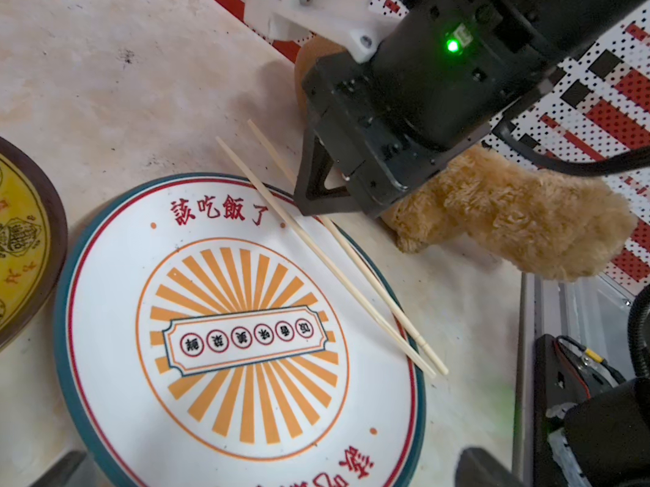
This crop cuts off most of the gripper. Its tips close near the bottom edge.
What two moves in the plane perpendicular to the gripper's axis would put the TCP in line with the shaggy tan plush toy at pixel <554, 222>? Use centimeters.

It's 17.8 cm right and 2.2 cm down in the gripper's frame.

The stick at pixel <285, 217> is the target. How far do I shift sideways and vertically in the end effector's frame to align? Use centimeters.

In the gripper's own frame, pointing the fingers straight at the stick at pixel <285, 217> calls for a shift of 0.9 cm right and 2.8 cm down.

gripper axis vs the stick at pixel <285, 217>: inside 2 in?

yes

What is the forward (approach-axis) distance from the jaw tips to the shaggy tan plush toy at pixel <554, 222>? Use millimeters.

Around 175 mm to go.

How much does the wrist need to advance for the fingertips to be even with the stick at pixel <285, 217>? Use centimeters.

About 19.5 cm along the axis.

